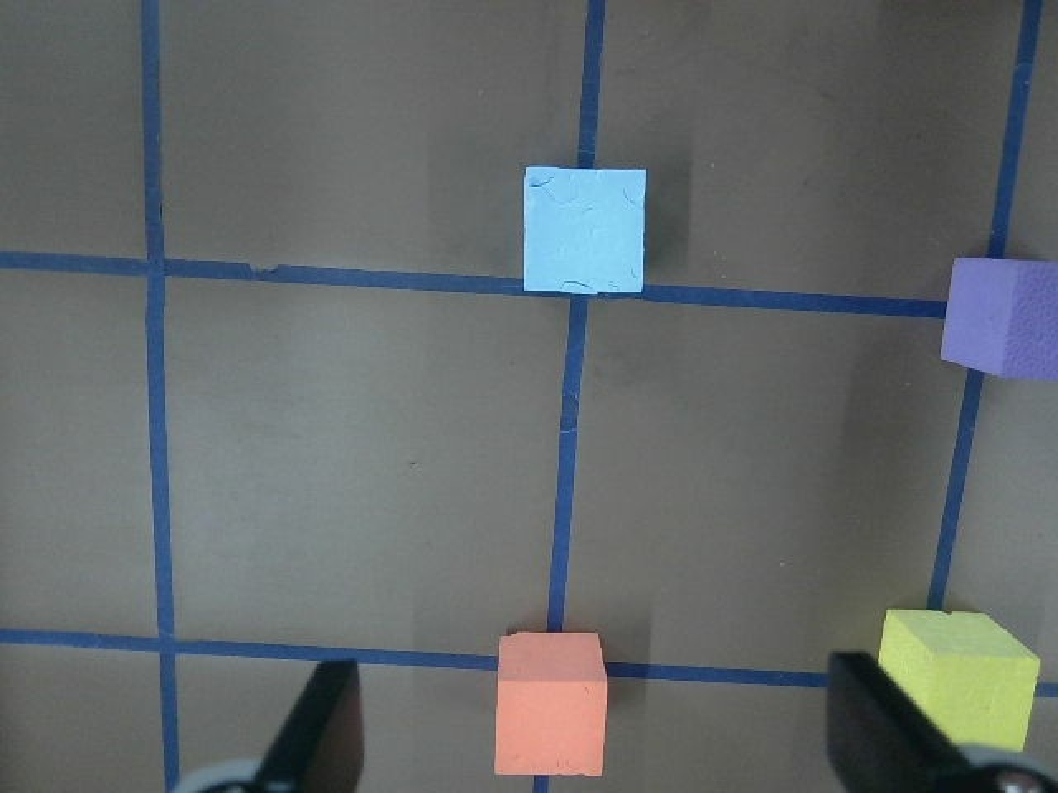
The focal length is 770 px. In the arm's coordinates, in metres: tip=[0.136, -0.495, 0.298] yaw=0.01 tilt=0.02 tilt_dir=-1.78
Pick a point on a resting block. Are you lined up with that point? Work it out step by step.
Resting block: at (552, 673)
Going straight down, the gripper lands at: (555, 429)
Gap right in the image: about -0.004 m
Gap up in the image: about -0.132 m
Image right, in the arm's axes = (cos(yaw), sin(yaw)) = (cos(0.01), sin(0.01)) = (1.000, 0.010)
Image up, in the arm's axes = (-sin(yaw), cos(yaw)) = (-0.010, 1.000)
Move = gap right * image right + gap up * image up = -0.004 * (1.000, 0.010) + (-0.132) * (-0.010, 1.000) = (-0.003, -0.132) m
Target = tip + move = (0.136, -0.495) + (-0.003, -0.132) = (0.133, -0.627) m
Length of the move = sqrt((-0.003)^2 + (-0.132)^2) = 0.132 m
Lined up (within 0.02 m)? 0.132 >= 0.02, so no
